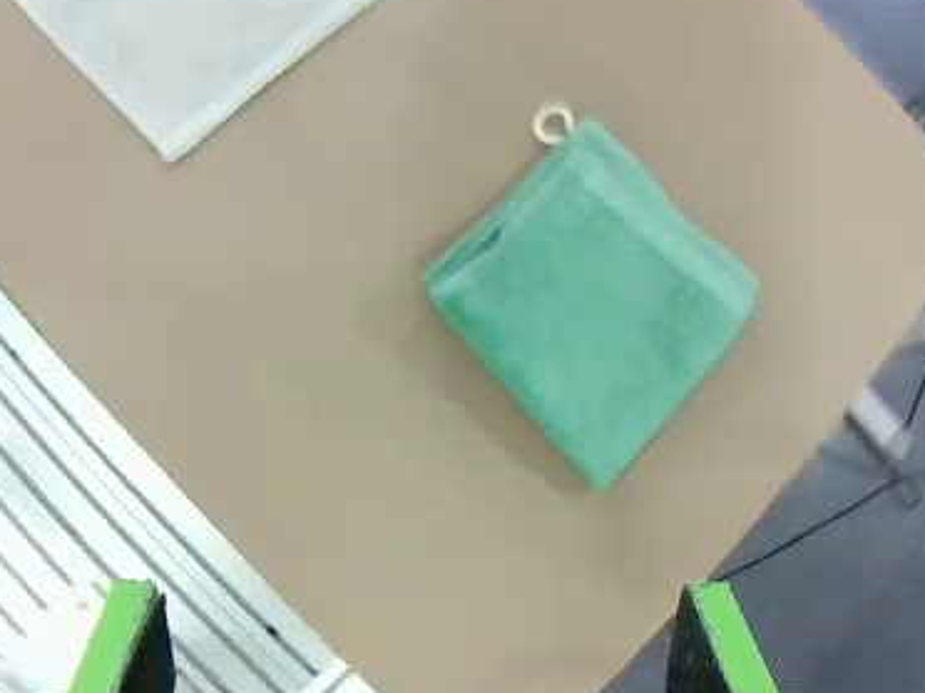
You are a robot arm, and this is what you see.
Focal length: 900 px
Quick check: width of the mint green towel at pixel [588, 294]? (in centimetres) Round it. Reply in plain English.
The mint green towel at pixel [588, 294] measures 17 cm across.
